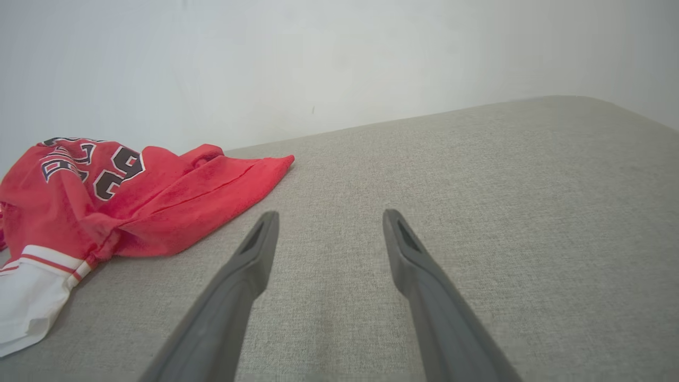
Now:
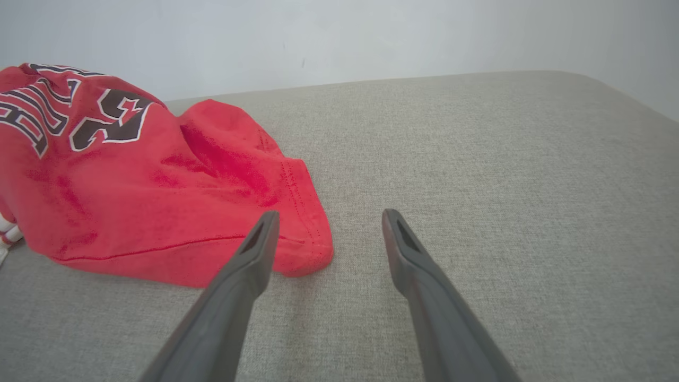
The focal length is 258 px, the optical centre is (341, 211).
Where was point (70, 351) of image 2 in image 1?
out of view
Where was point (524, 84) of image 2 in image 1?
[532, 115]
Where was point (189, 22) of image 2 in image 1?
[207, 84]
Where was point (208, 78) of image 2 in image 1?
[226, 132]
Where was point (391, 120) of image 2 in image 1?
[408, 166]
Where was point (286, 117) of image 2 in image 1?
[307, 170]
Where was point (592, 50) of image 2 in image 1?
[593, 69]
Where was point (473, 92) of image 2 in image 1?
[484, 128]
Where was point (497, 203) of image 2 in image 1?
[529, 247]
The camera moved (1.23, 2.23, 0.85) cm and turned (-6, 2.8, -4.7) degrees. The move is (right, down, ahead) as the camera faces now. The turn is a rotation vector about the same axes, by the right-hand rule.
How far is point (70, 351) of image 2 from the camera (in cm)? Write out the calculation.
Match in image 1: out of view, so can't triangulate
Estimated depth ≈ 13.9 cm
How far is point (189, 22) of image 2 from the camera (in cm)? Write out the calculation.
Match in image 1: (207, 84)
Lens distortion: too large to triangulate
Estimated depth ≈ 50.7 cm
